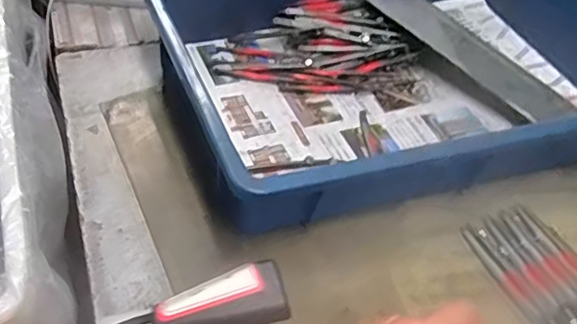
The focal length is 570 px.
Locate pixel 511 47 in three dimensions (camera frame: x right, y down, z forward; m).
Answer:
(0.236, -0.124, 0.702)

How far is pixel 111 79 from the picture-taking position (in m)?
0.562

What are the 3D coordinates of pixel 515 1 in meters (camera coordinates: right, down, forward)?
(0.251, -0.181, 0.737)

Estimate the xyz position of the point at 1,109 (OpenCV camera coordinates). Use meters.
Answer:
(-0.208, -0.039, 0.384)

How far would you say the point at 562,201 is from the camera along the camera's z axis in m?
0.548

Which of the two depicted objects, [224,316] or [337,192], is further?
[337,192]

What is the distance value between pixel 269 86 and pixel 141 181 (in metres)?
0.175

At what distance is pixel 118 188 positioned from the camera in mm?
470

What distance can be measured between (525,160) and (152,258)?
1.073ft

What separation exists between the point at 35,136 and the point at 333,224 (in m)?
0.247

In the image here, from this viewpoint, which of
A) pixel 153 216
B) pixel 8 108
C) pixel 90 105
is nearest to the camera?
pixel 8 108

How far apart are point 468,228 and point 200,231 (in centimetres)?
22.1

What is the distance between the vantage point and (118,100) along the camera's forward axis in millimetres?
542

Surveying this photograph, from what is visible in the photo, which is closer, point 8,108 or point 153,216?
point 8,108

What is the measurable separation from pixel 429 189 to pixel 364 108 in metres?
0.123

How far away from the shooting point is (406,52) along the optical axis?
632 millimetres

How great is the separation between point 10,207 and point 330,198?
0.235 meters

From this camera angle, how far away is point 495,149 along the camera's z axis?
0.483m

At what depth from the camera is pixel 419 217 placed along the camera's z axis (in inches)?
19.85

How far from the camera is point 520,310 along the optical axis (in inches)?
18.01

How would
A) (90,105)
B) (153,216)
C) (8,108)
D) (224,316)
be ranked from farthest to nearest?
(90,105) → (153,216) → (8,108) → (224,316)

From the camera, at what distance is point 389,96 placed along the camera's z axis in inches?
23.95
